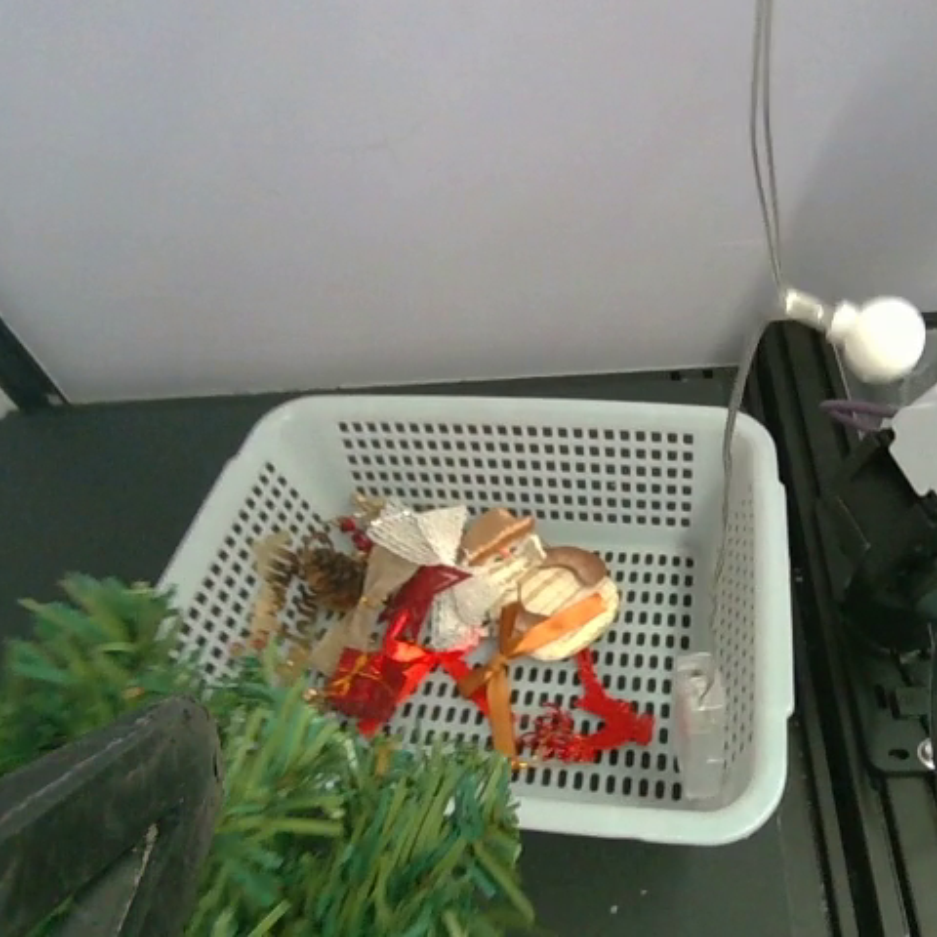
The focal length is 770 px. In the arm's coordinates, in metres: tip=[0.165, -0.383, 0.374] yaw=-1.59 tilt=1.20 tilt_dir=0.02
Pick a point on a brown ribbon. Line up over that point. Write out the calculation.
Brown ribbon: pixel (492, 674)
Going straight down, the gripper lands: below the image
Offset right in the image ≈ -0.091 m
Offset up in the image ≈ 0.197 m
Image right, in the arm's axes = (cos(yaw), sin(yaw)) = (cos(-1.59), sin(-1.59)) = (-0.019, -1.000)
Image up, in the arm's axes = (-sin(yaw), cos(yaw)) = (1.000, -0.019)
Move = offset right * image right + offset up * image up = -0.091 * (-0.019, -1.000) + 0.197 * (1.000, -0.019) = (0.199, 0.087) m
Target = tip + move = (0.165, -0.383) + (0.199, 0.087) = (0.364, -0.296) m
Distance to move = sqrt(0.199^2 + 0.087^2) = 0.217 m
Lined up before moving (within 0.02 m)? 0.217 >= 0.02, so no
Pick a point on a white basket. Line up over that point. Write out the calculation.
White basket: pixel (619, 479)
Going straight down, the gripper lands: below the image
Offset right in the image ≈ -0.005 m
Offset up in the image ≈ 0.319 m
Image right, in the arm's axes = (cos(yaw), sin(yaw)) = (cos(-1.59), sin(-1.59)) = (-0.019, -1.000)
Image up, in the arm's axes = (-sin(yaw), cos(yaw)) = (1.000, -0.019)
Move = offset right * image right + offset up * image up = -0.005 * (-0.019, -1.000) + 0.319 * (1.000, -0.019) = (0.319, -0.001) m
Target = tip + move = (0.165, -0.383) + (0.319, -0.001) = (0.484, -0.384) m
Distance to move = sqrt(0.319^2 + (-0.001)^2) = 0.319 m
Lined up before moving (within 0.02 m)? 0.319 >= 0.02, so no
